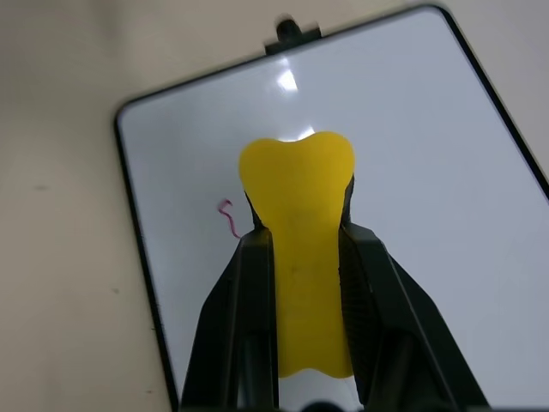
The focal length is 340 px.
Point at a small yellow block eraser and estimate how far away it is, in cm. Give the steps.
Position in the image: (298, 214)
Edge pixels: (296, 141), (296, 372)
Apparent span = 372 - 141 = 231 px
Real span ≈ 6.4 cm
Distance from the camera = focal length × real span / apparent span = 340 × 6.4 / 231 = 9.4 cm
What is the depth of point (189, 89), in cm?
18.0
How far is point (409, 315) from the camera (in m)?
0.063
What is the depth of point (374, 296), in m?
0.065
